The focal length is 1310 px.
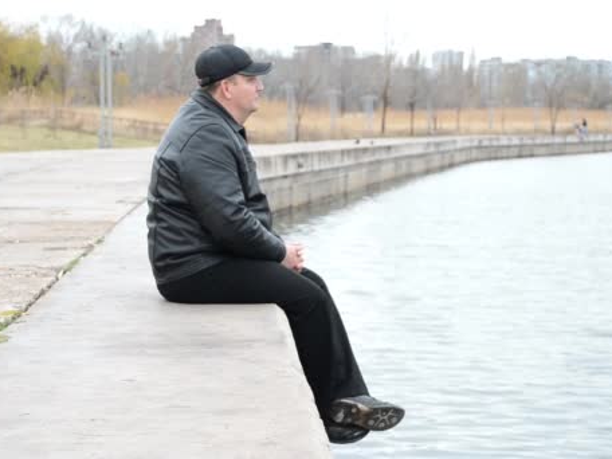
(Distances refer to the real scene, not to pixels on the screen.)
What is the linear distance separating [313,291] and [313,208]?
2474 centimetres

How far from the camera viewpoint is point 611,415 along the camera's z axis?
31.4 feet

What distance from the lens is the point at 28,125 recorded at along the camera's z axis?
53554mm

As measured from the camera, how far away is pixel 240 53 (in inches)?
254

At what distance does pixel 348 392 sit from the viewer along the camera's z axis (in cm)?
577

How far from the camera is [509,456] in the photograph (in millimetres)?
8302

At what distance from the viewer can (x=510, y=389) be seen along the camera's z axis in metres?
10.4

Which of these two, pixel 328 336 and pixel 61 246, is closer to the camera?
pixel 328 336

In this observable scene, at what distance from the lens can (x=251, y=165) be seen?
658cm

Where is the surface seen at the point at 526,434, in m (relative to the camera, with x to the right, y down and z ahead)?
(1.50, 1.39, 8.90)

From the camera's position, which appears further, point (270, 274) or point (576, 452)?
point (576, 452)

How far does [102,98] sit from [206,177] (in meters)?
38.9

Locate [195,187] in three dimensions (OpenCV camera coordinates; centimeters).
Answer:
(-53, -20, 628)

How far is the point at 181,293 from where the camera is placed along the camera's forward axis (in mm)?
6806

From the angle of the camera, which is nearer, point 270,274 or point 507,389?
point 270,274

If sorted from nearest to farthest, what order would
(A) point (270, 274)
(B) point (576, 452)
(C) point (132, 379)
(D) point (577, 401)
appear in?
(C) point (132, 379) → (A) point (270, 274) → (B) point (576, 452) → (D) point (577, 401)

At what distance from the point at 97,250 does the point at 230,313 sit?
390cm

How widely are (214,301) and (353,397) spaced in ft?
4.34

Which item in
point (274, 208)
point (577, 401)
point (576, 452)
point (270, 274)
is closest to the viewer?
point (270, 274)

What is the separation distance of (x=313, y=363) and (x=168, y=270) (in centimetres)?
113

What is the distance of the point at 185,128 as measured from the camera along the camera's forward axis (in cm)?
639

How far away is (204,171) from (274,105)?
242ft

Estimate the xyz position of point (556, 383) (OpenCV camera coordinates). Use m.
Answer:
(2.05, 1.26, 10.75)
